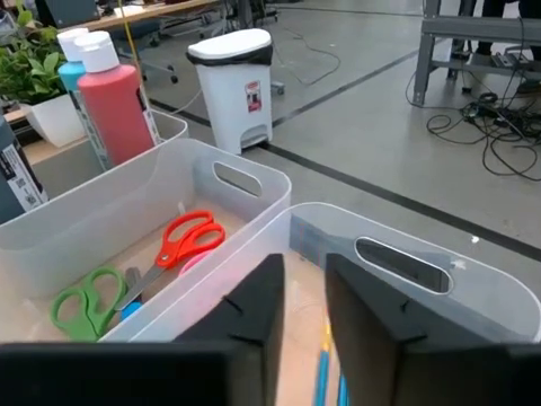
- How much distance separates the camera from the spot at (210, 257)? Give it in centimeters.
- 19.7 cm from the camera.
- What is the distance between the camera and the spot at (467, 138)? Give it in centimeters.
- That's 208.8 cm.
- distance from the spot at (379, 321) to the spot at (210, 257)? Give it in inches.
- approx 5.6 in
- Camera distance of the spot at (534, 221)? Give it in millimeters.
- 1508 mm.
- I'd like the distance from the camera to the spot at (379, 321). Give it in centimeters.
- Looks like 6.6 cm.
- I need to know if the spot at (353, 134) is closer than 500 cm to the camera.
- yes
